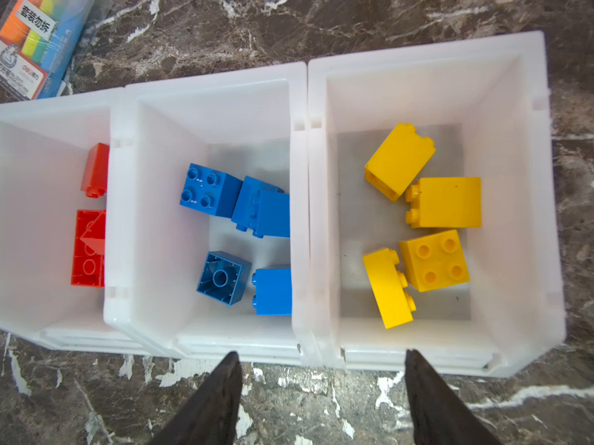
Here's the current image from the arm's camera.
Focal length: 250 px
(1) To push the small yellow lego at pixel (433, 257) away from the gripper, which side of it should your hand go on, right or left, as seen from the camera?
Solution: left
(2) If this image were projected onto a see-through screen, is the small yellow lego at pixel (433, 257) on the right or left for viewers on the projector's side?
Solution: right
